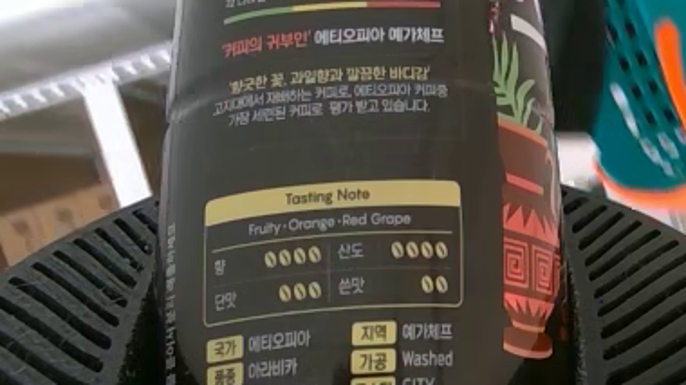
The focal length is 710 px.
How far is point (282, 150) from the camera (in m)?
0.09
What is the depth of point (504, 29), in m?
0.10
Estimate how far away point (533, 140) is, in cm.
9.8
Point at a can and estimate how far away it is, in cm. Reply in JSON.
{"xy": [367, 362], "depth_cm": 8.3}
